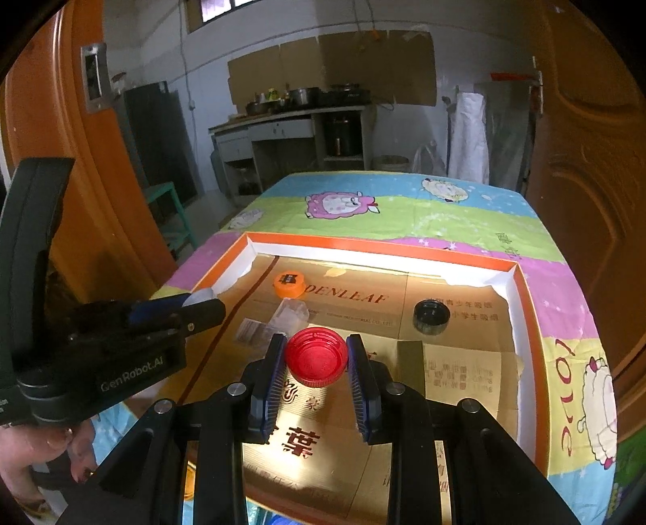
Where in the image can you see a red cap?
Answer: 317,358
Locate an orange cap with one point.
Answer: 289,283
